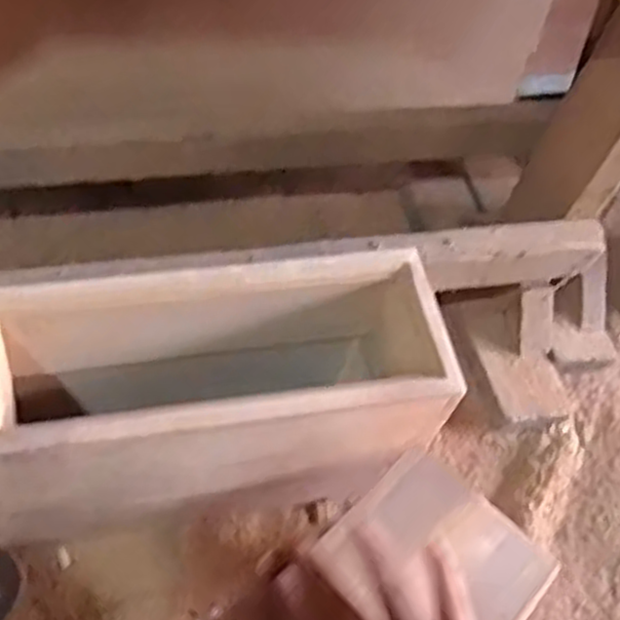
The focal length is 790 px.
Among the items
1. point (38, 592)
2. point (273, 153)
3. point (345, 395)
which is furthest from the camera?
point (273, 153)

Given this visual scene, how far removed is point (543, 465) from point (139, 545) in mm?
448

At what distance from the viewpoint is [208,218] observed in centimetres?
105.0

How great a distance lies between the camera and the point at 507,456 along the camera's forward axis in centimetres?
91.4

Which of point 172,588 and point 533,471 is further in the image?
point 533,471

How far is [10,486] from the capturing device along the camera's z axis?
62.2cm

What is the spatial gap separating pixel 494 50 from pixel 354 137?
0.923 feet

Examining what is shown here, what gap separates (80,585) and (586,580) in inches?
20.36

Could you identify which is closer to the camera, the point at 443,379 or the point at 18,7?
the point at 443,379

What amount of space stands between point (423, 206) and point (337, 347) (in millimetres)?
273

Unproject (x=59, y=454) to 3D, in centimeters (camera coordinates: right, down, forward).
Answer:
(-18.9, 10.9, 59.5)

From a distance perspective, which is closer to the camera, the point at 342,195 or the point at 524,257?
the point at 524,257

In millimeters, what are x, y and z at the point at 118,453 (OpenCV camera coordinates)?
(-149, 111, 615)

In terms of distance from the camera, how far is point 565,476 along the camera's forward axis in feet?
2.989

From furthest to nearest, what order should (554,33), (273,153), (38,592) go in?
1. (554,33)
2. (273,153)
3. (38,592)

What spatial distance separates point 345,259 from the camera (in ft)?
2.343

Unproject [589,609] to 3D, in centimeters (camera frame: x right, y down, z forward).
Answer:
(28.7, 30.7, 84.4)

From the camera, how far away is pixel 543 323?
3.115 ft

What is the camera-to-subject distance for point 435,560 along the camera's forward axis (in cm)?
48.8

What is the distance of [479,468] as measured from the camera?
2.996 feet

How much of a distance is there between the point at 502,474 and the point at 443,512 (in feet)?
1.279

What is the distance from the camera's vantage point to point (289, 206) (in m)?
1.073

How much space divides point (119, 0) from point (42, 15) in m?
0.088
